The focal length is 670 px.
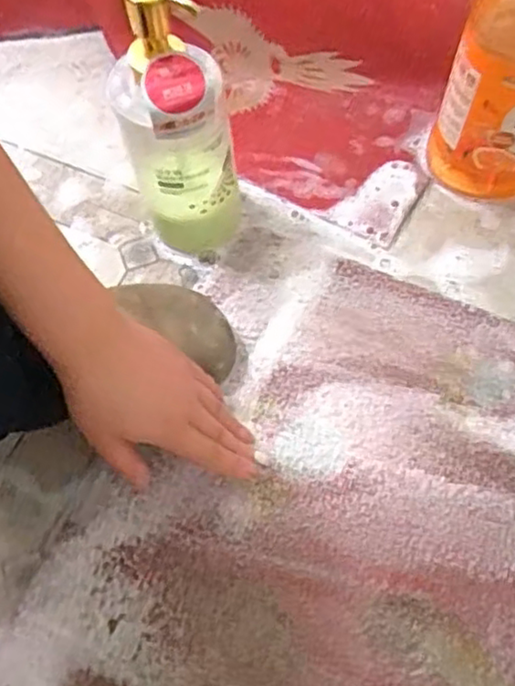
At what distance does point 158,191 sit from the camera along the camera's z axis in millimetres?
479

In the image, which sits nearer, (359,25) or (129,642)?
(129,642)

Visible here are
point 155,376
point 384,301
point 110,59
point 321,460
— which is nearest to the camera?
point 155,376

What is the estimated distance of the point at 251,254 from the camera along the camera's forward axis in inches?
21.35

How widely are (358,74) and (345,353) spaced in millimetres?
276

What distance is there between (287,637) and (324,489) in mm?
98

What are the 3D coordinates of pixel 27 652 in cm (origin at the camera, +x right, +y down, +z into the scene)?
(-14.1, 19.3, 42.8)

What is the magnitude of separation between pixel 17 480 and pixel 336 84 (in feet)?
1.408

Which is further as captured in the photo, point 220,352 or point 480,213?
point 480,213

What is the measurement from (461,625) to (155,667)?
0.640ft

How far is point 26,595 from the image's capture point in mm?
443

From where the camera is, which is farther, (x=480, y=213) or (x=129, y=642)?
(x=480, y=213)

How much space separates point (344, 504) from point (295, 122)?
35.2cm

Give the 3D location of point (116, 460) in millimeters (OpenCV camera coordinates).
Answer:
(-84, 71, 414)

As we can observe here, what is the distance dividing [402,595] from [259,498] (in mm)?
114

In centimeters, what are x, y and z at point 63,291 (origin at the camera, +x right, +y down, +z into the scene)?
(-10.4, -2.8, 37.6)

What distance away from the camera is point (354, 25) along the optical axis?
640 mm

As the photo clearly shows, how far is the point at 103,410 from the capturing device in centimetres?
40.0

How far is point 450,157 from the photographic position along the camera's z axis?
536 millimetres

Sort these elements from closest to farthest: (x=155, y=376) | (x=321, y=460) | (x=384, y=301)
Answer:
(x=155, y=376) → (x=321, y=460) → (x=384, y=301)

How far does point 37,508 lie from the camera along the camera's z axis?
468mm

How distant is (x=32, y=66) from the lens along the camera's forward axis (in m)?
0.645

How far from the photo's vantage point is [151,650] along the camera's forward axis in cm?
42.4
